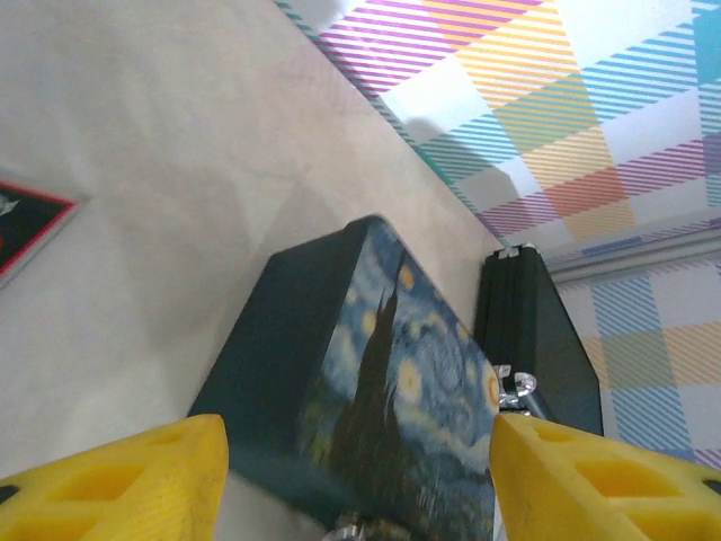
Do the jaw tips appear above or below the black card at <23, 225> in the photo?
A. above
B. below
B.
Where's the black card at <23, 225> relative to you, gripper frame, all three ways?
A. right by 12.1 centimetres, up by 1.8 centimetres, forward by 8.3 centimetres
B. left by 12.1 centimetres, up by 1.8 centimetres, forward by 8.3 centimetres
B.
